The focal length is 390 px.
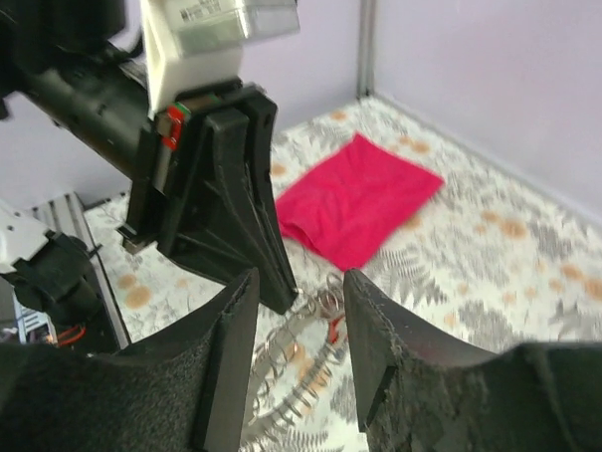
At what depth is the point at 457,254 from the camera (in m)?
0.61

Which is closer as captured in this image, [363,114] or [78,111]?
[78,111]

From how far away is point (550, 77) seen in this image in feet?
2.04

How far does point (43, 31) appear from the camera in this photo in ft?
0.59

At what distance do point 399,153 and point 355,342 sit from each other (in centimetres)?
73.1

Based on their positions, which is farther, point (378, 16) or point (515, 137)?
point (378, 16)

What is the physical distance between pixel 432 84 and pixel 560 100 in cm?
27.5

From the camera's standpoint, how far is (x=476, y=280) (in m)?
0.57

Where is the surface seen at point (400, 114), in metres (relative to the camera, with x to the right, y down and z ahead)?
(0.231, -0.257, 0.901)

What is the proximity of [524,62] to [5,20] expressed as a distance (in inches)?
28.01

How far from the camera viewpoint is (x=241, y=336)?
10.6 centimetres

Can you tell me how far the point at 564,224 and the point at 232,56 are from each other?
65.8 cm

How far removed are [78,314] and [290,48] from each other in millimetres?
660

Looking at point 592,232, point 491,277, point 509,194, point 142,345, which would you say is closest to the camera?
point 142,345

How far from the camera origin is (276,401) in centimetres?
46.9

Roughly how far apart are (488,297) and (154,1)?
21.58 inches

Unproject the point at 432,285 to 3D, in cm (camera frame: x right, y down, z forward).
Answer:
(19.4, 8.7, 57.2)

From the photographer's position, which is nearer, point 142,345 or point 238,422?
point 142,345

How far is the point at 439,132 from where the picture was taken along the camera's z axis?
33.24 inches

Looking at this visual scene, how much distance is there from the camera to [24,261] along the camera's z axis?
0.45 meters

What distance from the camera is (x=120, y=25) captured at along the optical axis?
0.650ft

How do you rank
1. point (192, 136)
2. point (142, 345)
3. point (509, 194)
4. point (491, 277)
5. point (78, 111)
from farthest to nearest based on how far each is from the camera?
point (509, 194)
point (491, 277)
point (78, 111)
point (192, 136)
point (142, 345)

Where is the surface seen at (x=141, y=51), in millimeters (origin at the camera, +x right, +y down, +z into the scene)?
(-86, -95, 211)
